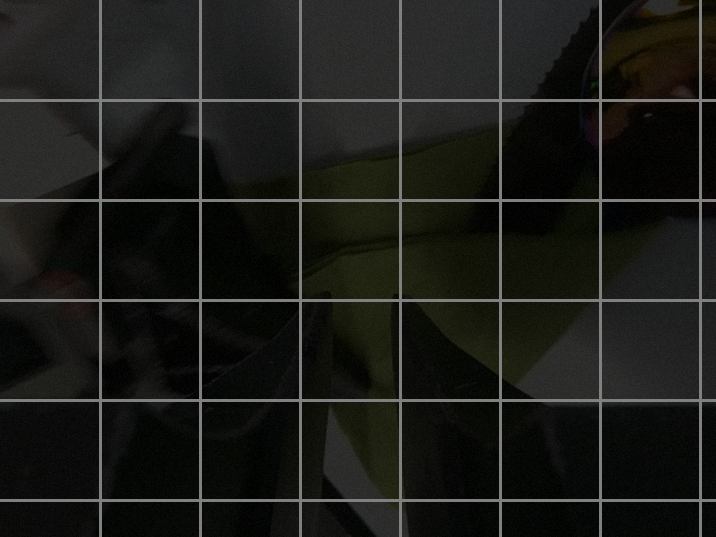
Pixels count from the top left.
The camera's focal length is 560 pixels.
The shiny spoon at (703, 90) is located 9 centimetres from the end effector's fingertips.
